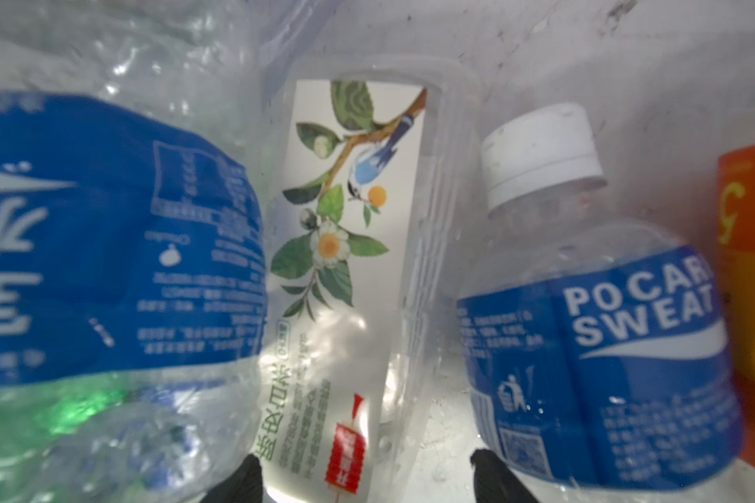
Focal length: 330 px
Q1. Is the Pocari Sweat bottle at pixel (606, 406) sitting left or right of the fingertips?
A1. Confirmed: right.

